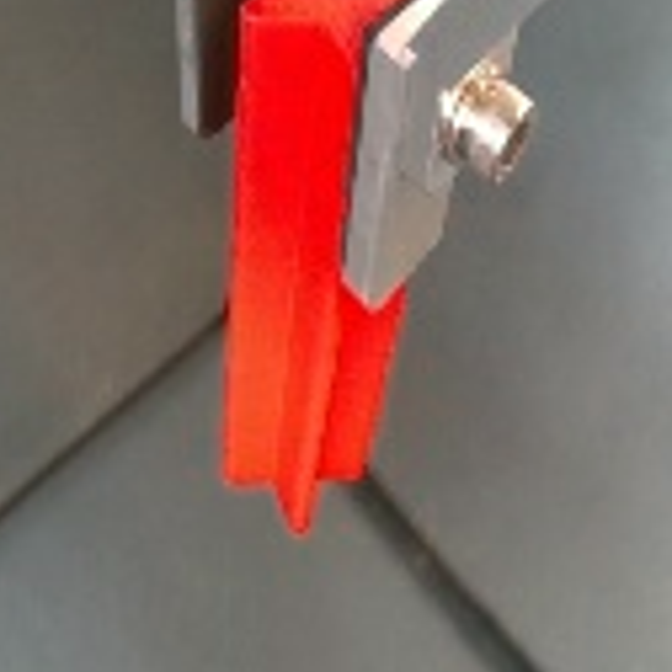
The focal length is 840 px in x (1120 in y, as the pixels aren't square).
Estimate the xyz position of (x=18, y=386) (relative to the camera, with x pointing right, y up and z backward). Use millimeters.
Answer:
(-103, -12, -264)

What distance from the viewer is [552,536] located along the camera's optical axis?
267 mm

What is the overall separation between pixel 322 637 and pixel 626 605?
93 mm

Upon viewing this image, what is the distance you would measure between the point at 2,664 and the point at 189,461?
0.080 metres

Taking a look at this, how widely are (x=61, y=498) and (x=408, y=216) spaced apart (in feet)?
0.631

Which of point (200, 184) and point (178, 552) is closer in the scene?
point (178, 552)

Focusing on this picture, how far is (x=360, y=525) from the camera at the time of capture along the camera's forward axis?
293 mm

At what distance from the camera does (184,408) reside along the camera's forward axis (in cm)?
30.2

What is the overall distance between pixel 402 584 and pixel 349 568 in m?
0.018

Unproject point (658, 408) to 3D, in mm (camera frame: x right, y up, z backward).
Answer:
(96, -16, -259)

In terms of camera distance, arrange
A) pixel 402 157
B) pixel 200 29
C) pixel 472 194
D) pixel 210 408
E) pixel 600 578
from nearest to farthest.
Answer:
pixel 402 157 < pixel 200 29 < pixel 600 578 < pixel 472 194 < pixel 210 408

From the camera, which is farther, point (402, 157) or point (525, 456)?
point (525, 456)

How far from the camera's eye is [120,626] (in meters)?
0.260

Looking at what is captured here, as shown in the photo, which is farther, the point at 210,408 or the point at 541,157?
the point at 210,408

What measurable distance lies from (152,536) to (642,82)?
19.1cm

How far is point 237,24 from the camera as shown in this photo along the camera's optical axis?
144mm

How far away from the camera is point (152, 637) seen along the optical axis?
0.855 feet

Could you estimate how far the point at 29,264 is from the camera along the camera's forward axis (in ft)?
0.865

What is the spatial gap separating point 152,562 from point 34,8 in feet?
0.462

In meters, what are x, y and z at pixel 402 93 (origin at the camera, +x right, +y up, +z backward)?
(0.008, 0.024, -0.111)

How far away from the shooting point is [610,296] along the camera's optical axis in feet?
0.874

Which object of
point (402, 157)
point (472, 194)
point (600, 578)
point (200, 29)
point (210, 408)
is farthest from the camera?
point (210, 408)

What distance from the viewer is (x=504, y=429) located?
10.81 inches
